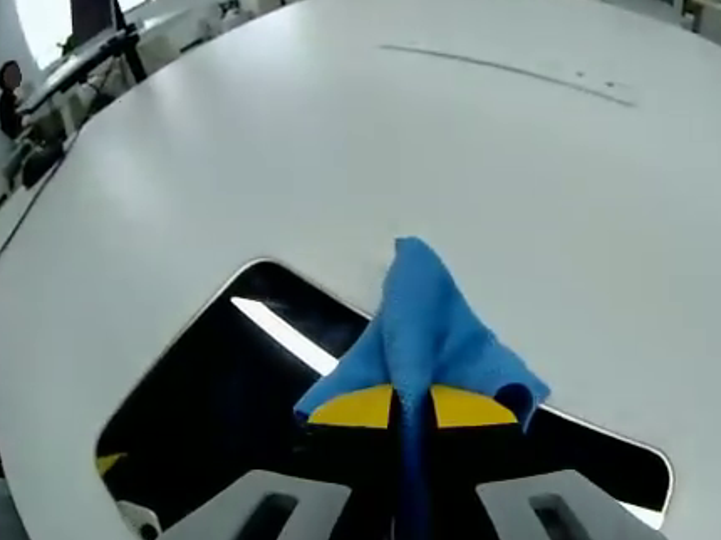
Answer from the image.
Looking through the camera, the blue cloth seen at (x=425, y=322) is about 11.8 cm away.
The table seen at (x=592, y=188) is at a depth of 18.1 cm.
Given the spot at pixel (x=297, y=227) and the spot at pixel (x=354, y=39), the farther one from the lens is the spot at pixel (x=354, y=39).
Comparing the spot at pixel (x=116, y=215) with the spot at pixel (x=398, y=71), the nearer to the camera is the spot at pixel (x=116, y=215).
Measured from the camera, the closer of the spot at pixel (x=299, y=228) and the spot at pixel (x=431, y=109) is the spot at pixel (x=299, y=228).
